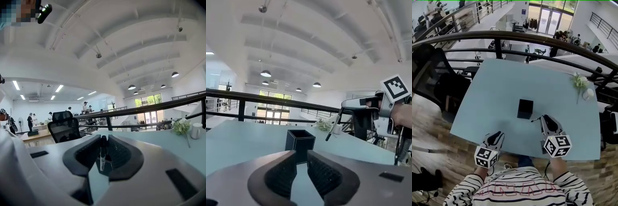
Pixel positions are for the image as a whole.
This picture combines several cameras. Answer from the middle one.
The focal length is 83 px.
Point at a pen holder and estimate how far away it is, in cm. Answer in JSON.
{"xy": [300, 141], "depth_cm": 28.7}
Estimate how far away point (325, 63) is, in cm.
476.7
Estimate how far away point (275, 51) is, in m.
3.96
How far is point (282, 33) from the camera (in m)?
2.82
